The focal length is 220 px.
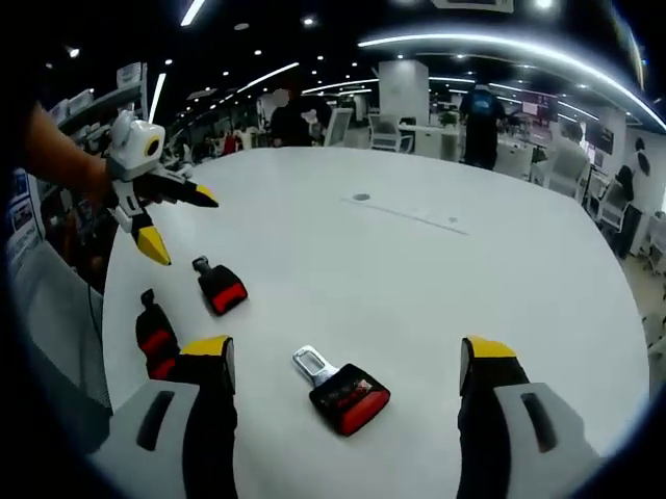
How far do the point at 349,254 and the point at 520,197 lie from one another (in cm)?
61.4

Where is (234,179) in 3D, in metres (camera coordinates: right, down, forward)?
(-0.454, -0.292, 0.851)

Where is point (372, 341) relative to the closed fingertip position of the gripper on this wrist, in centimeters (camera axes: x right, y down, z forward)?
(2.9, 3.5, 8.1)

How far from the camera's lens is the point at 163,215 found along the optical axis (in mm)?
605

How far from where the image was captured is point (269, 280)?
296 mm

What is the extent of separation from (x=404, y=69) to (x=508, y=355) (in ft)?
16.770

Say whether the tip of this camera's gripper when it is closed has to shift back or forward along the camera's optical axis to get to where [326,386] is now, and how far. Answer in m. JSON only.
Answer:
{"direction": "forward", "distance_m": 0.024}

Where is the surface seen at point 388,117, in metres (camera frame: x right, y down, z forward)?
(0.726, -1.881, 2.780)

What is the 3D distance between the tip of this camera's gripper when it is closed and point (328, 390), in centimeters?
5.5

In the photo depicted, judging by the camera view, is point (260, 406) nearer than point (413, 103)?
Yes

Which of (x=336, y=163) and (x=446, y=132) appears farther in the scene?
(x=446, y=132)

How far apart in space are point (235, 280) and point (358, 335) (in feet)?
0.531

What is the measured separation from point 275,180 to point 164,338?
64.9cm

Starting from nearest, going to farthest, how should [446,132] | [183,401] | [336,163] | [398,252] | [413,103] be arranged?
[183,401]
[398,252]
[336,163]
[446,132]
[413,103]

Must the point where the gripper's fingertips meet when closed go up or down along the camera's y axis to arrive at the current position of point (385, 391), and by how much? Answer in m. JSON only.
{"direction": "down", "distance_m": 0.049}

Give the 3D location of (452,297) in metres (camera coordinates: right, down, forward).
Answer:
(0.139, 0.064, 0.241)

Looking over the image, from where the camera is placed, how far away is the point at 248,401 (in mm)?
153

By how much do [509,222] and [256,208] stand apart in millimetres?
604

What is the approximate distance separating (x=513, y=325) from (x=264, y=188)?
706mm

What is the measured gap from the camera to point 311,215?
45.7 centimetres

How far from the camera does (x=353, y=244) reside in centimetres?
35.3

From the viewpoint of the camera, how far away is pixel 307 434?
0.426ft

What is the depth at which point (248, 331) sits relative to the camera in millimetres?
223

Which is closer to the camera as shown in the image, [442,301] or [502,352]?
[502,352]

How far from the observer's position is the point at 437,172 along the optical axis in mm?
698

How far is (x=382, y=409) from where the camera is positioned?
0.142 metres

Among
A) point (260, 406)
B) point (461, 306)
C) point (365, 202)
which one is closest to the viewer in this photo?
point (260, 406)
